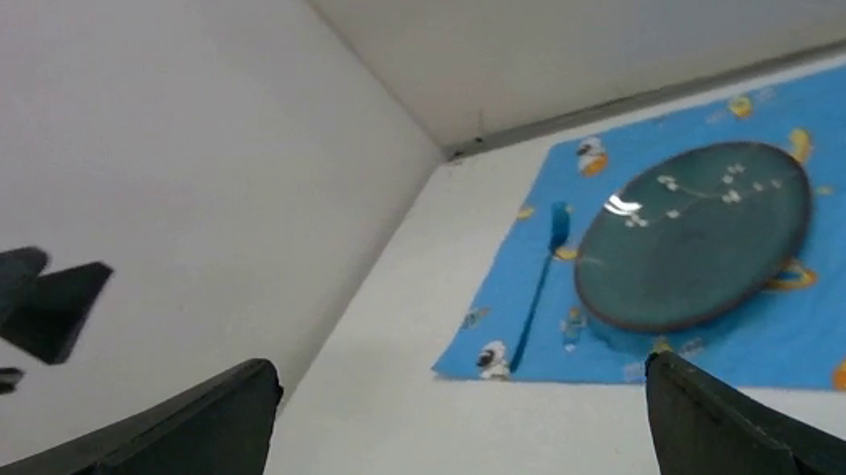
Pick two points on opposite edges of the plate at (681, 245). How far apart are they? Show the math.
Actual span ≈ 20.9 cm
Edge pixels: (579, 294), (807, 180)
Span in pixels = √((807 - 579)² + (294 - 180)²) = 255 px
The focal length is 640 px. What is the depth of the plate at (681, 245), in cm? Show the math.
Depth = focal length × actual span / span in pixels = 640 × 20.9 / 255 = 52.5 cm
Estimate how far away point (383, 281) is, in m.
0.908
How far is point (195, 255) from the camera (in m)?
0.807
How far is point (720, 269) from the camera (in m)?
0.520
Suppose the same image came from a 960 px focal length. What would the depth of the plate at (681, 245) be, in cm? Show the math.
Depth = focal length × actual span / span in pixels = 960 × 20.9 / 255 = 78.7 cm
